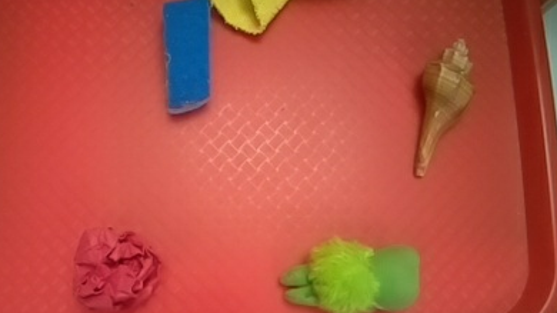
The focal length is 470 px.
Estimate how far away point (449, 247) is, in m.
0.292
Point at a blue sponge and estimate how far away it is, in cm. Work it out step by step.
Location: (186, 52)
Endpoints: (166, 54), (210, 54)
Span in pixels = 210 - 166 = 44 px
True span: about 2.6 cm
Distance from the camera = focal length * true span / span in pixels = 470 * 2.6 / 44 = 27.8 cm
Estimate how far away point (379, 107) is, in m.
0.300
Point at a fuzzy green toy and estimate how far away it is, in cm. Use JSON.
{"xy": [353, 279], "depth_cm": 25.2}
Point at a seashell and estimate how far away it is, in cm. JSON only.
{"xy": [443, 105], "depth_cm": 28.1}
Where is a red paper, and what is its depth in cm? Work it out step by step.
Location: (114, 270)
Endpoints: (75, 268), (159, 273)
Span in pixels = sqrt((159 - 75)^2 + (273 - 268)^2) = 84 px
True span: about 4.6 cm
Distance from the camera = focal length * true span / span in pixels = 470 * 4.6 / 84 = 25.7 cm
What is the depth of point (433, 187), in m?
0.296
